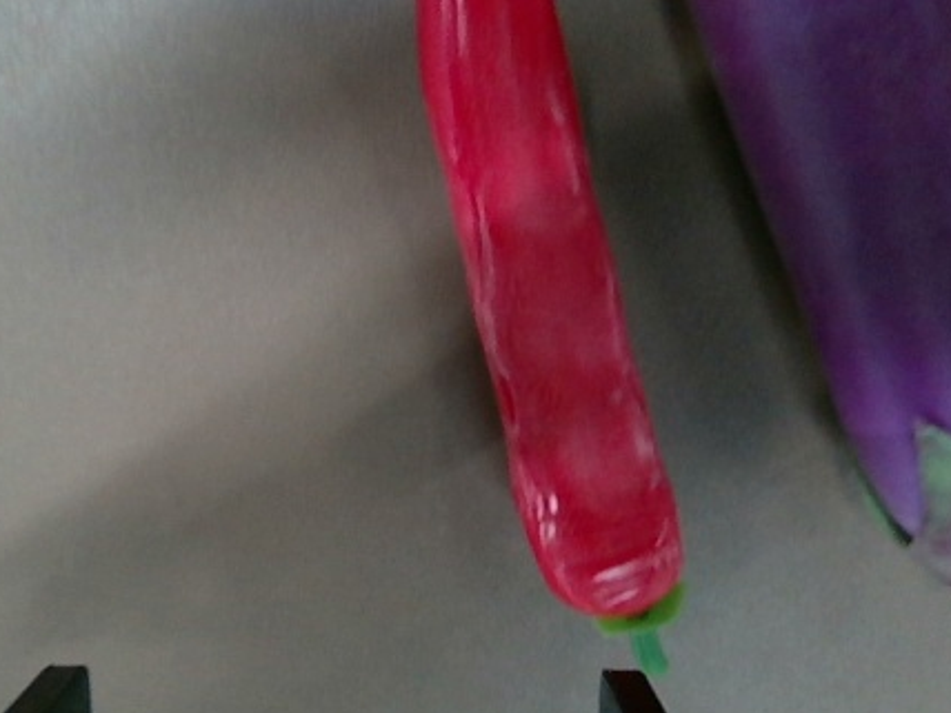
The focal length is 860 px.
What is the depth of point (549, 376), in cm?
15.6
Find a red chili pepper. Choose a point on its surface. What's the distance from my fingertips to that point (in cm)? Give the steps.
Where the fingertips would meet: at (348, 688), depth: about 16.4 cm
Red chili pepper: at (585, 465), depth: about 16.0 cm
Ahead = object depth - fingertip depth = 16.0 - 16.4 = -0.4 cm
Right of the fingertips: about 4.4 cm
Down from the fingertips: about -4.3 cm
Total distance = sqrt(ahead^2 + right^2 + down^2) = sqrt((-0.4)^2 + 4.4^2 + (-4.3)^2) = 6.2 cm
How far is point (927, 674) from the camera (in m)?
0.220
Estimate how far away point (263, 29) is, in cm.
14.9
